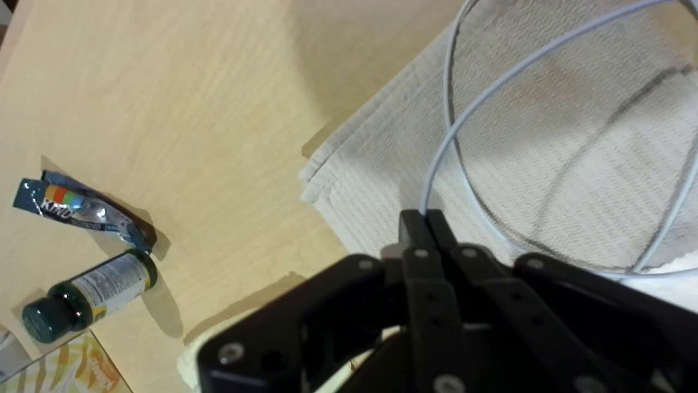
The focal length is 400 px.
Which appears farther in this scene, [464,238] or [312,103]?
[312,103]

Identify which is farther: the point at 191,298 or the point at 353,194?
the point at 191,298

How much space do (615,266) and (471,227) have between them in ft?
0.278

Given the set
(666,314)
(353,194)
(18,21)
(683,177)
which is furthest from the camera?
(18,21)

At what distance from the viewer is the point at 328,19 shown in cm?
27.3

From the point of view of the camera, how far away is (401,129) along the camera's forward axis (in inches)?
10.32

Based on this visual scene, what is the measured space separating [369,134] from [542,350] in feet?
0.682

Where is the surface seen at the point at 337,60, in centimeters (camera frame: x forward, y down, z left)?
(27.8, -9.5, 1.0)

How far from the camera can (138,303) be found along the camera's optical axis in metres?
0.447

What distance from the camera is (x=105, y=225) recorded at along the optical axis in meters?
0.392

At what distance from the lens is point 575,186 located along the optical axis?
23.4 centimetres

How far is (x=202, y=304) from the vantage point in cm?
40.1

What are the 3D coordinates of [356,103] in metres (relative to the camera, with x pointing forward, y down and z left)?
(0.280, -0.066, -0.003)

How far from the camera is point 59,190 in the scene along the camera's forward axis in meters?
0.401

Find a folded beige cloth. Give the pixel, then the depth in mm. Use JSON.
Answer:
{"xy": [382, 147], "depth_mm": 270}

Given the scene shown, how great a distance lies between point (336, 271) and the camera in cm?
11.6

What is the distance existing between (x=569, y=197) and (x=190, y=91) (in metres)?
0.297

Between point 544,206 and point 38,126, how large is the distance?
0.499m
